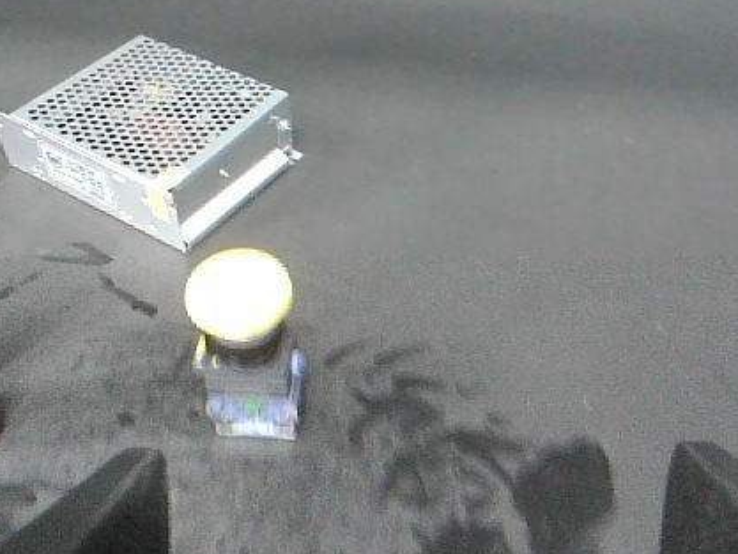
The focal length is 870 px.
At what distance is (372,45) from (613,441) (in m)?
0.329

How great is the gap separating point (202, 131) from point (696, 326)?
263mm

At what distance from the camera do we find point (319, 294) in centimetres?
42.8

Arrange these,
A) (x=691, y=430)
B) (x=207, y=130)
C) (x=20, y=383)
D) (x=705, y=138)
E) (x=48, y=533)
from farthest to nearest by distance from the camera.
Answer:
1. (x=705, y=138)
2. (x=207, y=130)
3. (x=20, y=383)
4. (x=691, y=430)
5. (x=48, y=533)

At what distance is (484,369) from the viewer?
1.292ft

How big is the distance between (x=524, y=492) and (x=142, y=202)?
23.2 centimetres

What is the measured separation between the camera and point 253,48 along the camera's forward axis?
0.583 m

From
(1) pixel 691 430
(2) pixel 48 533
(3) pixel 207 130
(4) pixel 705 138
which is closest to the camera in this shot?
(2) pixel 48 533

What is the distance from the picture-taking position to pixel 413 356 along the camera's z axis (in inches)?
15.73

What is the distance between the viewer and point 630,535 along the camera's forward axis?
33.5 centimetres

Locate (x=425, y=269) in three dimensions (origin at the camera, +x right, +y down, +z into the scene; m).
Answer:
(0.028, -0.003, 0.438)

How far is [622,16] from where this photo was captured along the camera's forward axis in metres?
0.608

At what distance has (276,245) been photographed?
1.481ft

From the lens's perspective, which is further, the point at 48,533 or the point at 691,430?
the point at 691,430

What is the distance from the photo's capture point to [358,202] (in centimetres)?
47.5

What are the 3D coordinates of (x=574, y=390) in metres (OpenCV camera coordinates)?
(0.091, 0.050, 0.384)

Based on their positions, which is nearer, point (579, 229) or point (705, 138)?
point (579, 229)

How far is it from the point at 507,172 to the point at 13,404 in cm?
27.6

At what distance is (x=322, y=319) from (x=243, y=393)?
7.4 cm

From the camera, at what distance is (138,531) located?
107 millimetres

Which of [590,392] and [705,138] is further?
[705,138]

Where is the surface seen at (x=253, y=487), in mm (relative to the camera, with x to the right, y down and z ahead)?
(-46, 84, 354)

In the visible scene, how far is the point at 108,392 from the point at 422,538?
15.2 centimetres
